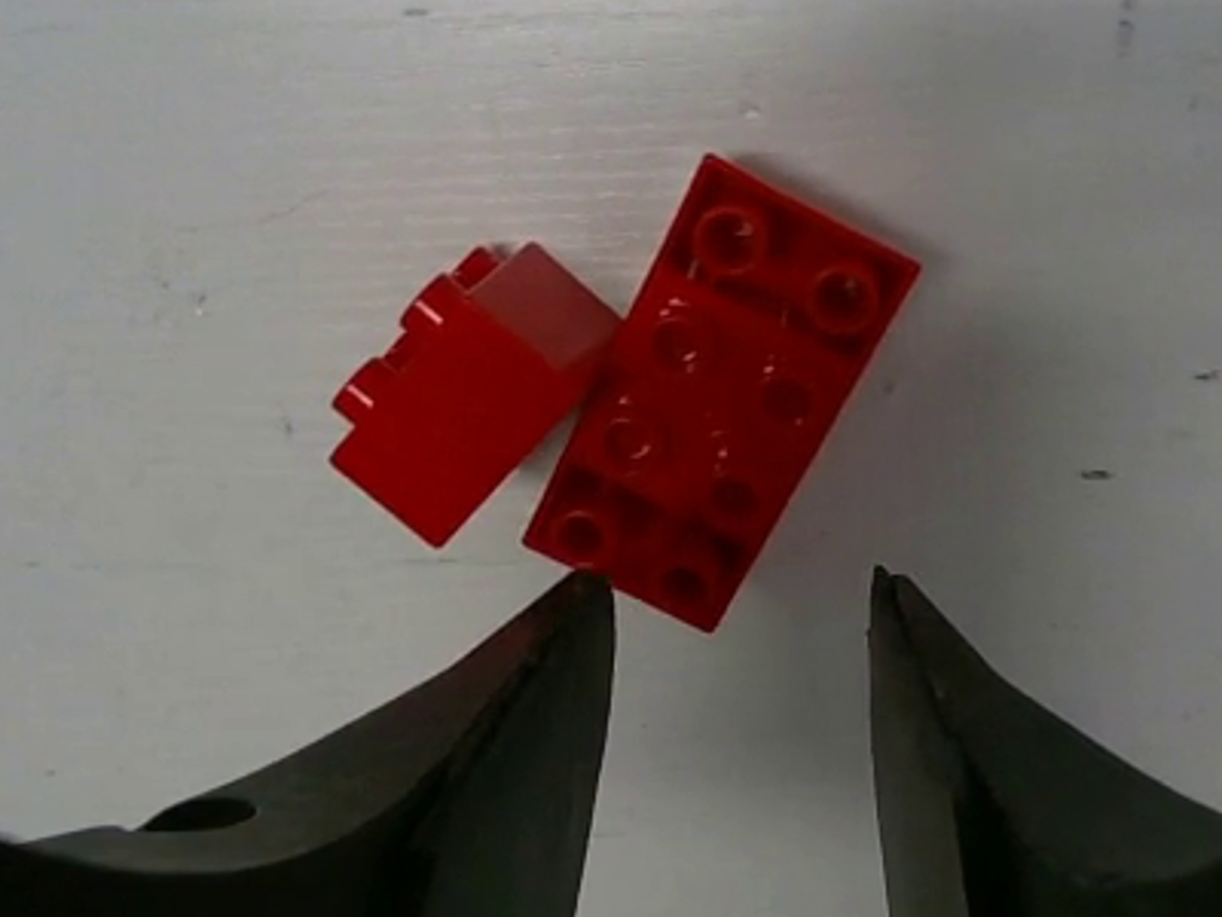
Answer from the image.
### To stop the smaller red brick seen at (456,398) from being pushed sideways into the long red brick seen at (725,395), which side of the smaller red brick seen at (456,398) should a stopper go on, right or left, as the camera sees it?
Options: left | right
right

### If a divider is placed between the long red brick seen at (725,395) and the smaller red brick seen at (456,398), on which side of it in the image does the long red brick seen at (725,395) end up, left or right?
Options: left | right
right

